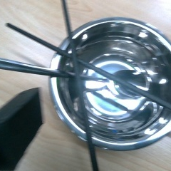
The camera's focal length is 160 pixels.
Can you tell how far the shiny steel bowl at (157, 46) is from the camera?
16.7 cm.

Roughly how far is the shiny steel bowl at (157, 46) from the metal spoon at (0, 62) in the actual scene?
15.4 cm.

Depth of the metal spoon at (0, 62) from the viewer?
12.8 cm.

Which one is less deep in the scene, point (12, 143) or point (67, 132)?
Point (12, 143).

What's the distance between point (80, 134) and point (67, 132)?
5.0 cm.

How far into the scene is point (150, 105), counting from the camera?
17.0 cm.

